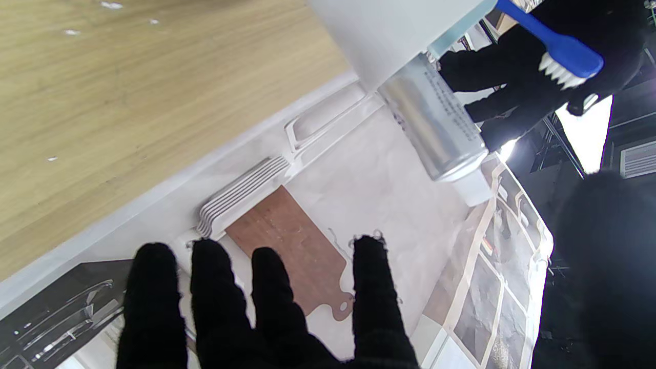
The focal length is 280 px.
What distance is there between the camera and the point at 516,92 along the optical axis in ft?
0.852

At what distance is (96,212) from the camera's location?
396 mm

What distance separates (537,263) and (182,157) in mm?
1250

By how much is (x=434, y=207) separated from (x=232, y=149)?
2.036 feet

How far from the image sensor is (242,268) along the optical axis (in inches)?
22.83

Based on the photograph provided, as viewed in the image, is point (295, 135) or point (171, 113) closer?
point (171, 113)

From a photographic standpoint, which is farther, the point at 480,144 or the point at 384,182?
the point at 384,182

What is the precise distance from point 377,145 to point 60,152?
738mm

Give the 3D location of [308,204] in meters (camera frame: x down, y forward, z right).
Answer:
(0.039, 0.674, -0.027)

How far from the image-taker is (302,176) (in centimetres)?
69.1

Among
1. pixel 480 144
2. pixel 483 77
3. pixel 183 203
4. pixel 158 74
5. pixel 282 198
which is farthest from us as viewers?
pixel 282 198

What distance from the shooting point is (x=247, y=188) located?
0.597 meters

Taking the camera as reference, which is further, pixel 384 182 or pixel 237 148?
pixel 384 182

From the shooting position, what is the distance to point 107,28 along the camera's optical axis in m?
0.149

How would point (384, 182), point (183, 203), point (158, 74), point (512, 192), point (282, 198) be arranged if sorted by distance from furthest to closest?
point (512, 192), point (384, 182), point (282, 198), point (183, 203), point (158, 74)

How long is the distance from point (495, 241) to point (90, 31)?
1.126m

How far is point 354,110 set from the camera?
2.764 feet

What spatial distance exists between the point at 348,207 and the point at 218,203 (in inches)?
12.68

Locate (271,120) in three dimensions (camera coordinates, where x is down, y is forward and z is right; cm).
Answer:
(-16.1, 66.1, -11.3)

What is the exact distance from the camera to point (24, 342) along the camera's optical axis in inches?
15.08

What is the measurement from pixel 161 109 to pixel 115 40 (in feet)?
0.376

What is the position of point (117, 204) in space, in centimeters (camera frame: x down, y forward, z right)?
(2.4, 43.1, -31.3)

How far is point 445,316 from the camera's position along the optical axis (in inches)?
28.75
